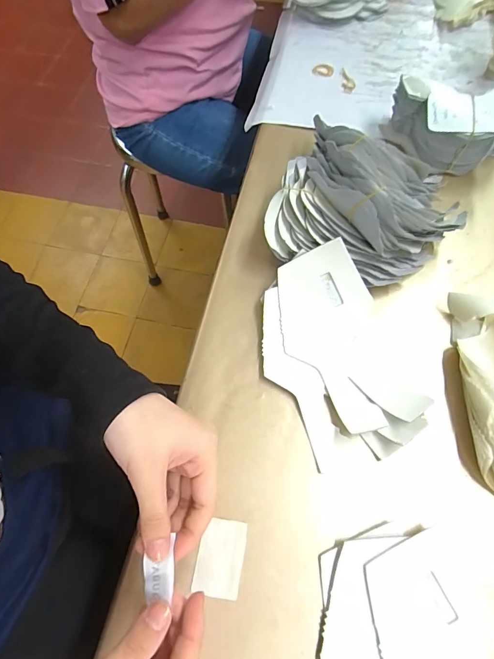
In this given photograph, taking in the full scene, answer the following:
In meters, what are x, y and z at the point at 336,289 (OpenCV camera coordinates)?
(0.087, -0.039, 0.377)

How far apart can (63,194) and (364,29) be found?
3.842 feet

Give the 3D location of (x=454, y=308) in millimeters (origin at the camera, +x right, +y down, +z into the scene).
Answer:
(203, -21, 379)

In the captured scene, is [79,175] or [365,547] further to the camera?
[79,175]

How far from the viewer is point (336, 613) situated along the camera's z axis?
0.948ft

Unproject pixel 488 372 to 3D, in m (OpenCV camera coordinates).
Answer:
(0.209, 0.037, 0.335)

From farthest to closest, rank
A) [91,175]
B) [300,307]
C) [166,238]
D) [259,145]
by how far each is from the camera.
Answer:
[91,175]
[166,238]
[259,145]
[300,307]

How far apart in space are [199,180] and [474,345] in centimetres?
57.5

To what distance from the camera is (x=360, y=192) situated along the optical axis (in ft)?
1.15

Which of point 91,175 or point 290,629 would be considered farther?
point 91,175

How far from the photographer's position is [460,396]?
1.167 ft

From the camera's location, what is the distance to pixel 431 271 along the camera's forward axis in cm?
41.1

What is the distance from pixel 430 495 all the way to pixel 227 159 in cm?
59.5

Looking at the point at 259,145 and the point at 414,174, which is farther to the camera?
the point at 259,145

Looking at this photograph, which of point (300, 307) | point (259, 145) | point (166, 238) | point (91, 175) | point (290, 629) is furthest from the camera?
point (91, 175)

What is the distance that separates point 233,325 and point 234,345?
2.3 centimetres

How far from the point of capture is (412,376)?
36.7 cm

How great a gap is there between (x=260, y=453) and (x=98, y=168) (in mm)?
1375

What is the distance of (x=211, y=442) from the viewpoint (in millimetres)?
263

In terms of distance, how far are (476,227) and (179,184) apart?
1.26 m

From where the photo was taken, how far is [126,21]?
19.72 inches

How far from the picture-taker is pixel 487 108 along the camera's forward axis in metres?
0.40

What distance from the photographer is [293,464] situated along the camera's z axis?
0.34 m
